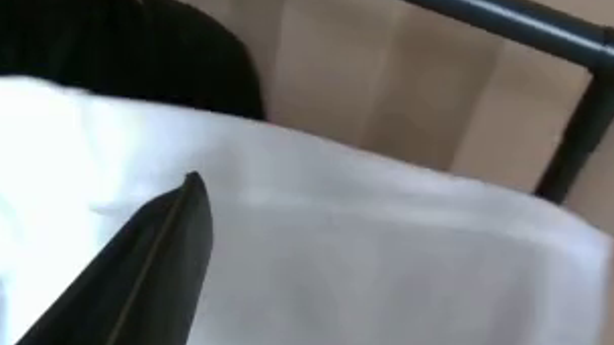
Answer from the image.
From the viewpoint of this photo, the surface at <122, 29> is 54 cm away.
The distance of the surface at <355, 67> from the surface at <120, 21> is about 25 cm.
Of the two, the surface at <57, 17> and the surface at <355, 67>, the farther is the surface at <355, 67>.
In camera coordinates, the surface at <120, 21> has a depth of 54 cm.
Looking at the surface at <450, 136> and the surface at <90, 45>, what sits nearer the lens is the surface at <90, 45>.
